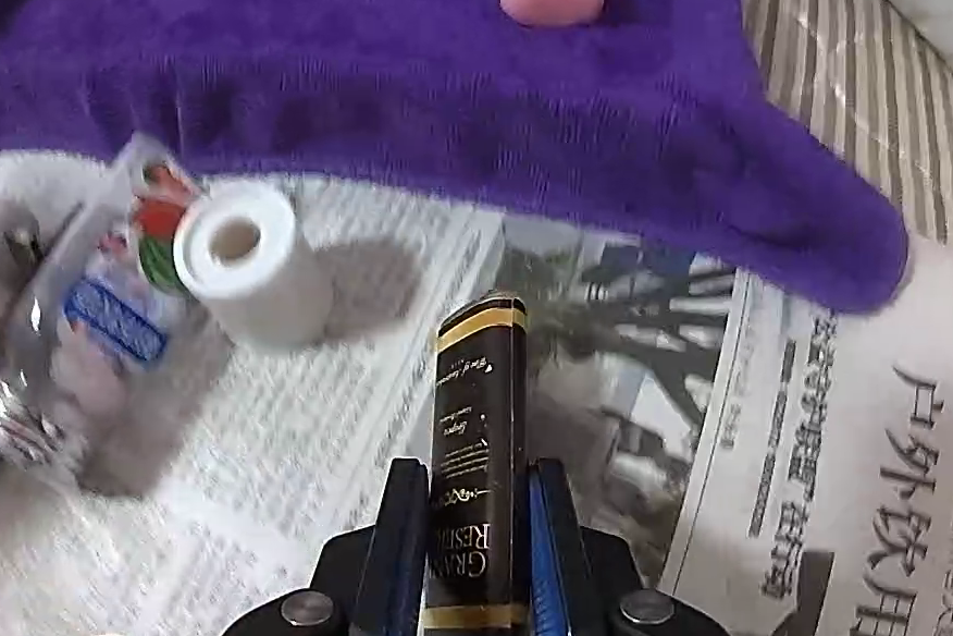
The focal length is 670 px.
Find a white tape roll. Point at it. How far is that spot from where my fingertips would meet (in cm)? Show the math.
Where the fingertips would meet: at (482, 494), depth ≈ 12.9 cm
White tape roll: at (242, 253), depth ≈ 14.1 cm
Forward = object depth − fingertip depth = 14.1 − 12.9 = 1.2 cm
Right of the fingertips ≈ -5.3 cm
Down from the fingertips ≈ -4.9 cm
Total distance = √(forward² + right² + down²) = √(1.2² + (-5.3)² + (-4.9)²) = 7.3 cm
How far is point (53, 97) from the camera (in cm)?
17.5
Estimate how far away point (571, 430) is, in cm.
14.2
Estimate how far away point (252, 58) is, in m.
0.15
